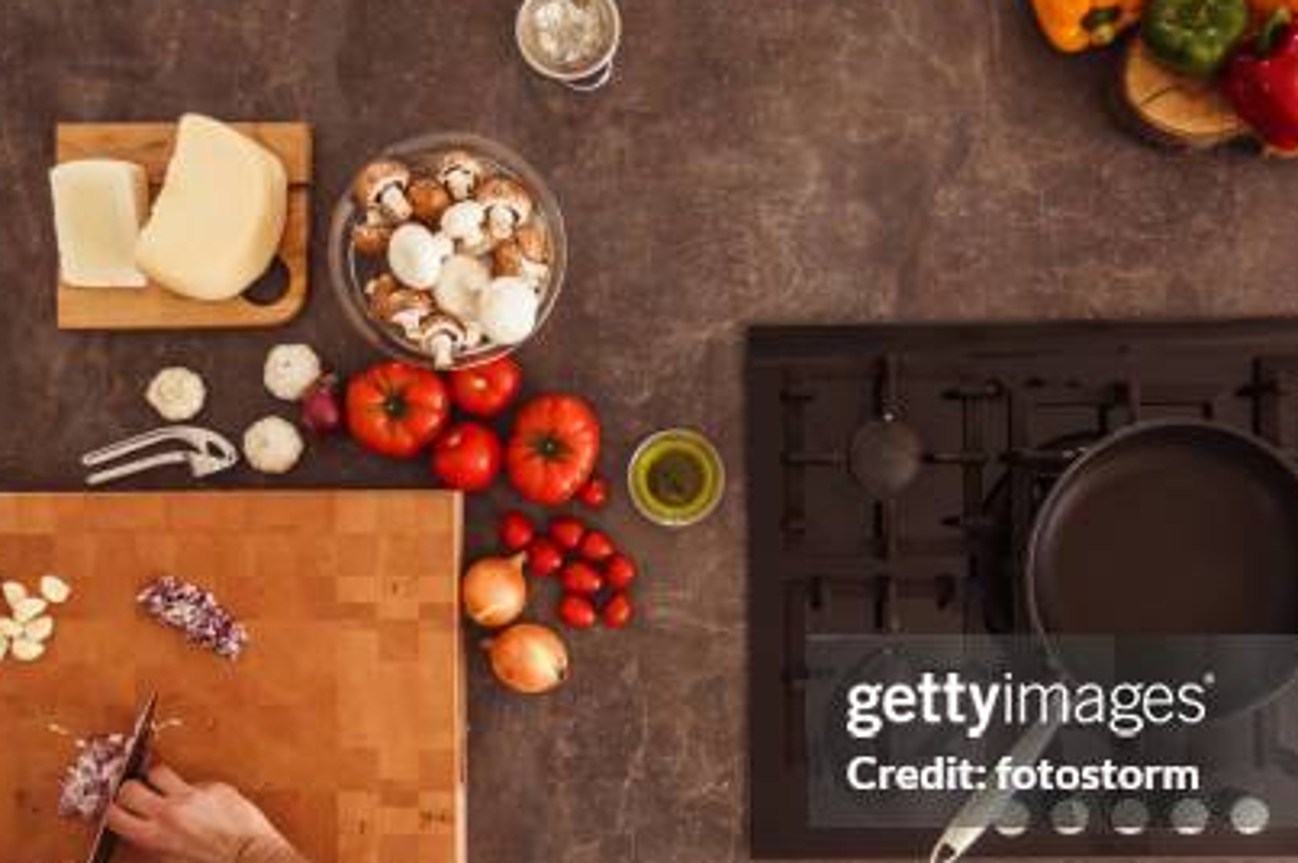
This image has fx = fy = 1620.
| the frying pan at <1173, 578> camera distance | 147.8 centimetres. |
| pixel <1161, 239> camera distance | 152.5 centimetres. |
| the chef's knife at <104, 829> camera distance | 145.0 centimetres. |
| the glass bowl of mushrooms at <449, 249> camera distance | 144.4 centimetres. |
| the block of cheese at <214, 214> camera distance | 144.1 centimetres. |
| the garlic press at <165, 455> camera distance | 152.8 centimetres. |
